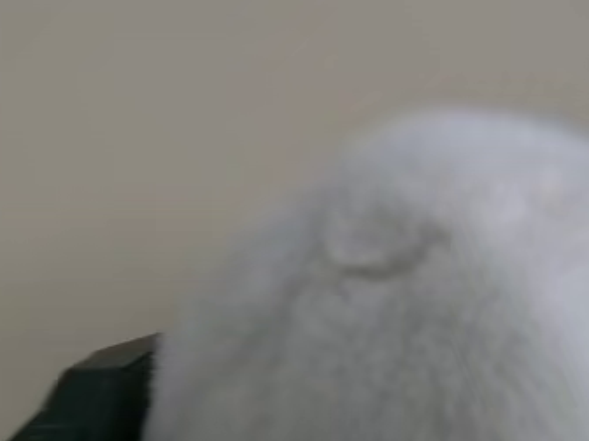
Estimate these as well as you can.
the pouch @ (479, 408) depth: 0.056m
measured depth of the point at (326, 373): 0.061m
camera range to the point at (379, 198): 0.064m
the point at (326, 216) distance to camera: 0.065m
